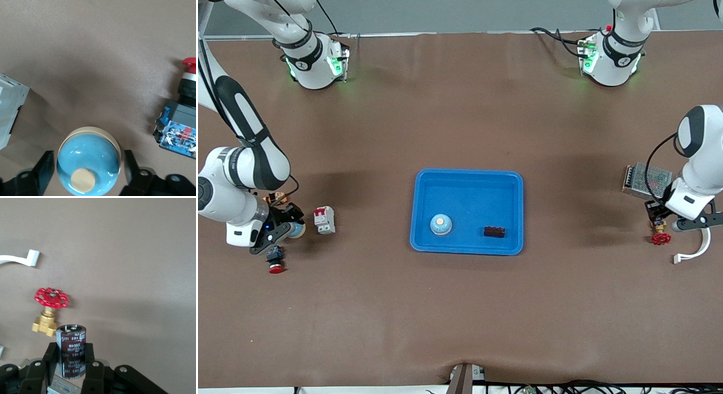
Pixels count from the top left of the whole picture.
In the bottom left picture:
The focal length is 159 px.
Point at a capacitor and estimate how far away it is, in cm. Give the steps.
Position in the image: (71, 349)
Endpoints: (71, 324), (71, 378)
Apparent size = 378 − 324 = 54 px
Actual size ≈ 5.1 cm
Distance from the camera = focal length × actual size / apparent size = 159 × 5.1 / 54 = 15.0 cm
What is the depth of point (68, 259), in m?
0.262
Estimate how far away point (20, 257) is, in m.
0.265
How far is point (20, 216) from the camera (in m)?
0.261
